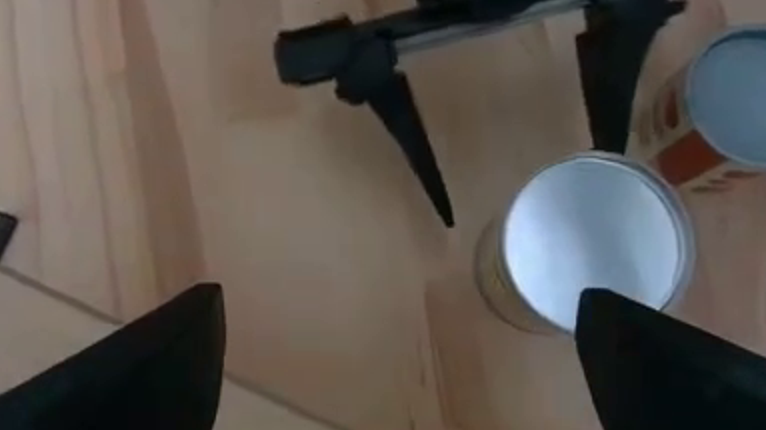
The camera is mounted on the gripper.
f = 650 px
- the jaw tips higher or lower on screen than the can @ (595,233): lower
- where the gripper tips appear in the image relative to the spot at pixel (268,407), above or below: above
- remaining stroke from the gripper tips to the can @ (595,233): 4.6 in
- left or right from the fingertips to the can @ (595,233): right
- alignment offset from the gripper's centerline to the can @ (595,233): 2.9 in to the right and 1.2 in down
